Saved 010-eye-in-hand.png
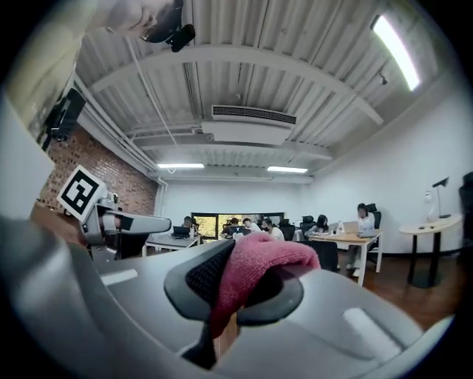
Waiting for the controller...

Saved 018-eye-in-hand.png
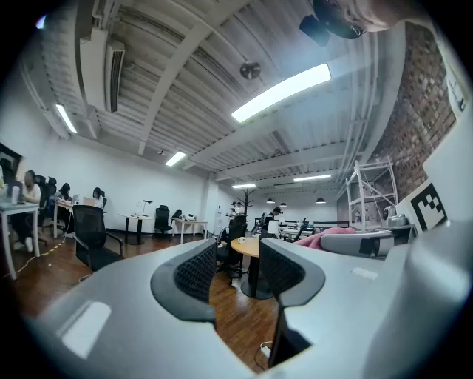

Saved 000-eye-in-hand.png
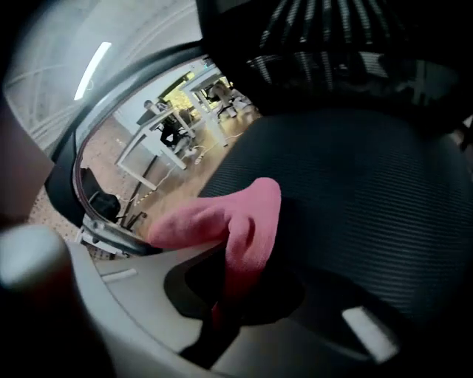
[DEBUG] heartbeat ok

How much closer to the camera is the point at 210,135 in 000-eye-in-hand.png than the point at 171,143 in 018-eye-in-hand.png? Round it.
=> 1.3 m
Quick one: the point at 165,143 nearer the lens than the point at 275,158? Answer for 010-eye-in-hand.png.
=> yes
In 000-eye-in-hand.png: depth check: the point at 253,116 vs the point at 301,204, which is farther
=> the point at 253,116
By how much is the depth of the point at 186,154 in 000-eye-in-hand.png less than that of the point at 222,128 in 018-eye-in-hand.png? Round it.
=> 0.7 m
